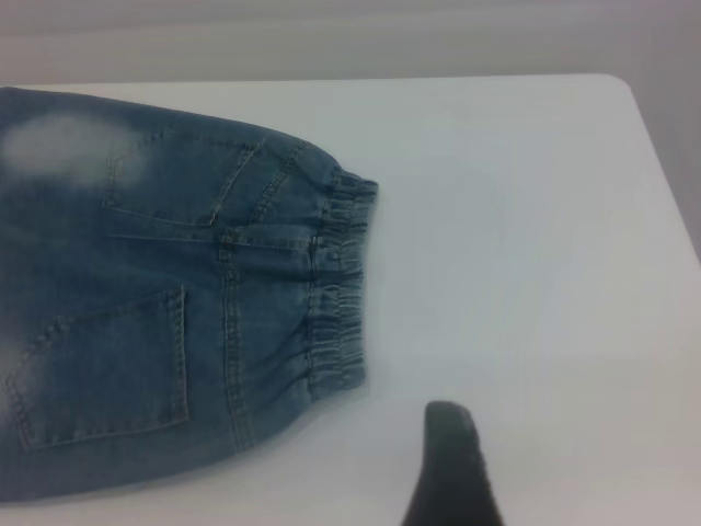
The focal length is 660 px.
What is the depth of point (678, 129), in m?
0.664
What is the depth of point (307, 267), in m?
0.541
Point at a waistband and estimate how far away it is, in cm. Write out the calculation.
Position in the image: (337, 296)
Opposite edges: (312, 283), (362, 286)
Size in the image = √((362 − 312)² + (286 − 283)²) = 50 px
True size ≈ 4.0 cm
Depth = focal length × true size ÷ size in the image = 660 × 4.0 ÷ 50 = 52.8 cm
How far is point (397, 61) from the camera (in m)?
0.729
